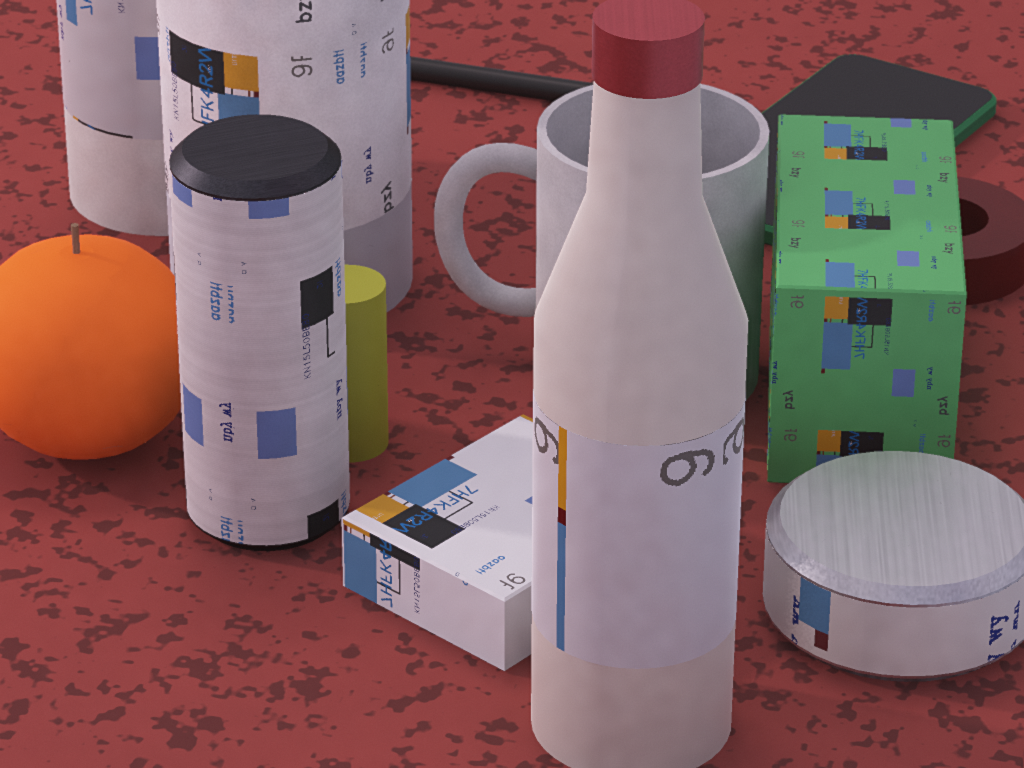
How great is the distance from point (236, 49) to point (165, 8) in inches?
1.34

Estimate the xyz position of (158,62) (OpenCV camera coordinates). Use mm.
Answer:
(-128, -116, 1302)

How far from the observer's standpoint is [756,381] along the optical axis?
1.245 meters

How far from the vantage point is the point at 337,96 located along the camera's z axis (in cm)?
123.1

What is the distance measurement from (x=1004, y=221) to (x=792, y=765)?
12.58 inches

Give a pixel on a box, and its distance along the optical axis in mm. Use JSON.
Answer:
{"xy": [864, 291], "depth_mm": 1152}

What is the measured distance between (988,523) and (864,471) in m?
0.047

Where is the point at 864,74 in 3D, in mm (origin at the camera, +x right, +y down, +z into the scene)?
(141, -124, 1440)

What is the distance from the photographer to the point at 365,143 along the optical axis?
49.09 inches

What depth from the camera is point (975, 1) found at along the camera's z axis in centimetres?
152.0

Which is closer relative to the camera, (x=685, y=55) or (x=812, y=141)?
(x=685, y=55)

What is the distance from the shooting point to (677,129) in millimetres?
962

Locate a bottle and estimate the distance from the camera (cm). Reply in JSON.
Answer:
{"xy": [638, 424], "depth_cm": 98.9}

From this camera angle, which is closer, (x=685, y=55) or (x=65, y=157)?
(x=685, y=55)

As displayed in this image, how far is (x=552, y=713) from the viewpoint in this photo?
41.48 inches

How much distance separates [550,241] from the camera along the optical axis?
1.207m

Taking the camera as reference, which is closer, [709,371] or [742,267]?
[709,371]

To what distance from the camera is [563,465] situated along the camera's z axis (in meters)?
1.007

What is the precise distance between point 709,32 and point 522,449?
0.382 metres
